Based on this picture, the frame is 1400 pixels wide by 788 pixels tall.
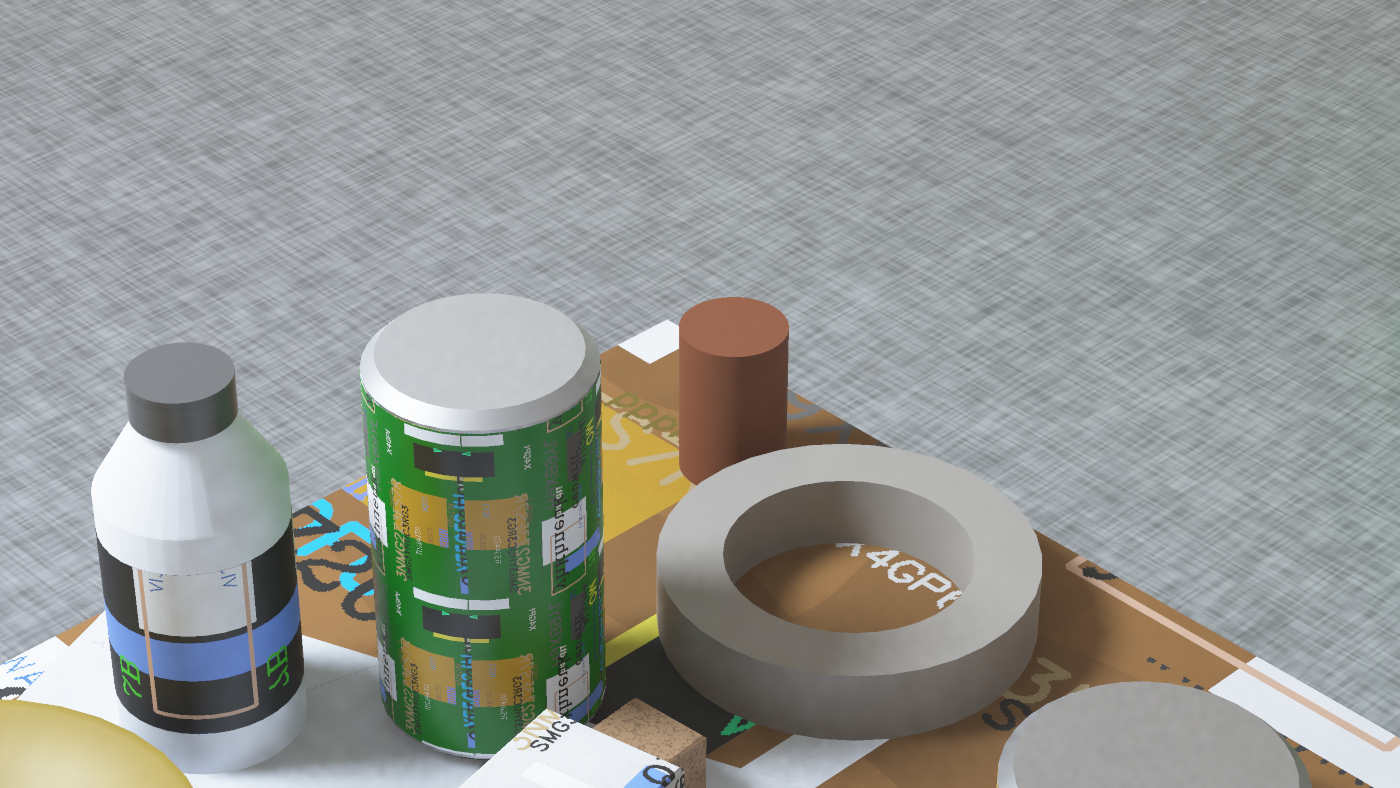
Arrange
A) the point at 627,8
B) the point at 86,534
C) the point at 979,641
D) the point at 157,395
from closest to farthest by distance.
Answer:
the point at 157,395 → the point at 979,641 → the point at 86,534 → the point at 627,8

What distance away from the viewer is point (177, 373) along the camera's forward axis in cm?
91.4

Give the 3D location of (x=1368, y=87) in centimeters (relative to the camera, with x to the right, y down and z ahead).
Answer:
(55.8, -25.6, 280.5)

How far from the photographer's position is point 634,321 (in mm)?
2504

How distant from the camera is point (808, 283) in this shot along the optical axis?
254.9cm

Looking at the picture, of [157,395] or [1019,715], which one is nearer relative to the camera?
[157,395]

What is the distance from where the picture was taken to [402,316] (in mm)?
934

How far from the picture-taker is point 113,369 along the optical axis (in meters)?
2.449

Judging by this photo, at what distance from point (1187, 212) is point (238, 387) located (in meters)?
0.758

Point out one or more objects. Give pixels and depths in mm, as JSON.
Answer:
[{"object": "bottle", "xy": [199, 568], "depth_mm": 918}, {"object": "can", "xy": [485, 519], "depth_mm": 911}]

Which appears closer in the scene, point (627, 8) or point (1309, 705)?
point (1309, 705)

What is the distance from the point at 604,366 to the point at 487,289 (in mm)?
1411

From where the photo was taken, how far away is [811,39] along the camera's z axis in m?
2.872

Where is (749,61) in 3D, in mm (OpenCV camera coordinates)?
(42, -281, 2839)

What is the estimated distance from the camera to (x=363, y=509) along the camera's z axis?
1.068 metres

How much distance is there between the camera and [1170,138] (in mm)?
2733

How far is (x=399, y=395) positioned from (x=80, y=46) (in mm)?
2026

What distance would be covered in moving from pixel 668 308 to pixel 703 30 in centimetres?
44.2
